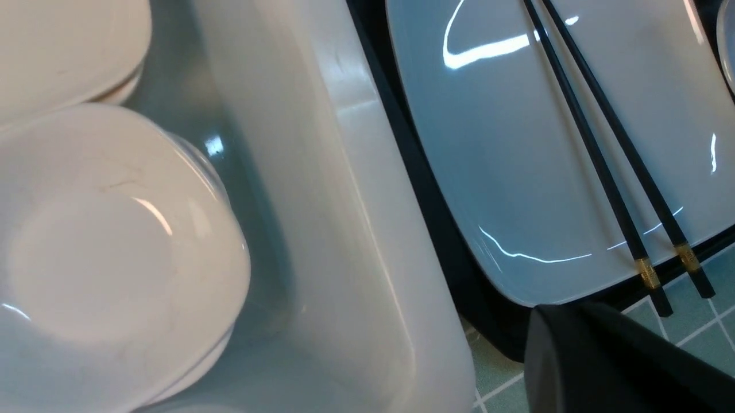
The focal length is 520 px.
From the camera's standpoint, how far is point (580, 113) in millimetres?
358

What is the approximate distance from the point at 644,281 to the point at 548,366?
291 millimetres

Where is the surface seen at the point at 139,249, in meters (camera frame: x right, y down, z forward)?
(-0.106, 0.017, 0.239)

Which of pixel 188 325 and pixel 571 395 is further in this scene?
pixel 188 325

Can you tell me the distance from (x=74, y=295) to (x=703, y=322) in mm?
392

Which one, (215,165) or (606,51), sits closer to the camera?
(215,165)

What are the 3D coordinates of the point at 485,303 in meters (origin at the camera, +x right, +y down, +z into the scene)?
(0.071, 0.055, 0.318)

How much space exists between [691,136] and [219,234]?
0.351 metres

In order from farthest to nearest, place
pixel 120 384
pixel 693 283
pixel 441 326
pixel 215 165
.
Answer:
pixel 693 283
pixel 215 165
pixel 120 384
pixel 441 326

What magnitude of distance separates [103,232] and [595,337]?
0.214 m

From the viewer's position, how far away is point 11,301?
221 millimetres

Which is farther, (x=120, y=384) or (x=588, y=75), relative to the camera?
(x=588, y=75)

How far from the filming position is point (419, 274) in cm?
16.2

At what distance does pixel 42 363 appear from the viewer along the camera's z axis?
216 mm

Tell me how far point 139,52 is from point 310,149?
12.4 cm

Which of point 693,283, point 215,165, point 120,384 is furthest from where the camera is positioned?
point 693,283

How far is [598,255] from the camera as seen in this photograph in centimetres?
34.7

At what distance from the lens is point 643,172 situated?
0.369 meters

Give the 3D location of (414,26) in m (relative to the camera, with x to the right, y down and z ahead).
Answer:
(0.029, -0.121, 0.337)

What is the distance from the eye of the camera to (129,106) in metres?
0.276

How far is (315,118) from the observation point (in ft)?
0.570

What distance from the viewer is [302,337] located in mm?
273

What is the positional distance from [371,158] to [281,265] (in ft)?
0.463
